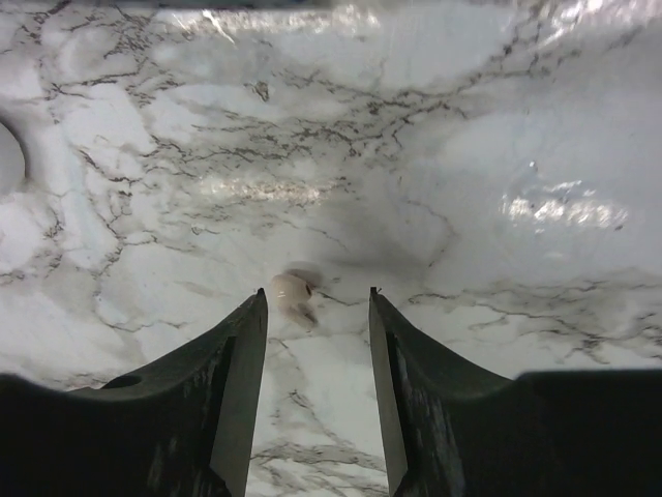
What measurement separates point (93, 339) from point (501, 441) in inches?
9.90

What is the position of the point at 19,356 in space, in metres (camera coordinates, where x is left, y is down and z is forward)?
(0.206, 0.069, 0.262)

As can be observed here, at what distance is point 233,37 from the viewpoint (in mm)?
142

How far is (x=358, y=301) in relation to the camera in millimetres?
177

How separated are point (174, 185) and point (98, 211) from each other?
4.7 centimetres

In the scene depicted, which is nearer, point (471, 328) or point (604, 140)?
point (604, 140)

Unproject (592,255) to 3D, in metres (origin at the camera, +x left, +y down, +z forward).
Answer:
(-0.092, 0.002, 0.144)

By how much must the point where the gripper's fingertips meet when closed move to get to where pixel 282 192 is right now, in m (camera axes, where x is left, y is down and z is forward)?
(0.014, -0.043, 0.015)

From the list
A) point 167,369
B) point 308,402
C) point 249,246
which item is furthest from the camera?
point 308,402

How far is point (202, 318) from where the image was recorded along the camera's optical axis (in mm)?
206

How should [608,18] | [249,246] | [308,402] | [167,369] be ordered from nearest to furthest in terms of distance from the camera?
1. [167,369]
2. [608,18]
3. [249,246]
4. [308,402]

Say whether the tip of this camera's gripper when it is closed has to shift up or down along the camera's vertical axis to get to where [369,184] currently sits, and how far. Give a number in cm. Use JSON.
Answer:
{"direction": "up", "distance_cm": 4.4}

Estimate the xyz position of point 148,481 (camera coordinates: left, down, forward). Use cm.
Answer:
(2.8, 3.5, 6.2)

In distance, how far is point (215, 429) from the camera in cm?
8.6

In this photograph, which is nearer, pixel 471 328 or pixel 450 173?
pixel 450 173

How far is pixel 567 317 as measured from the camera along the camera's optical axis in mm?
156

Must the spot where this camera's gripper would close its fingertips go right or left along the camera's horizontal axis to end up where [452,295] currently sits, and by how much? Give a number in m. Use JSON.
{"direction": "right", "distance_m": 0.054}

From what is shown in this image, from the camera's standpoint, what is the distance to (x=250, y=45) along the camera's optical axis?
142 millimetres

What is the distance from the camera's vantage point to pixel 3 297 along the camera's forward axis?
0.786ft

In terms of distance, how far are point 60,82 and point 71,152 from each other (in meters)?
0.030

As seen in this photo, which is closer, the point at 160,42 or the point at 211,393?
the point at 211,393

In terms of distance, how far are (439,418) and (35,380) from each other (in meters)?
0.312

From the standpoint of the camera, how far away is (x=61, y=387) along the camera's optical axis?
26.5 centimetres

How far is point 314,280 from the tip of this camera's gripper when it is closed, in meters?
0.030

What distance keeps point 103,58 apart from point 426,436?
176 mm

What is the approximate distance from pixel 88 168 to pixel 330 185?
11.4 centimetres

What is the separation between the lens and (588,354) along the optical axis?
0.528ft
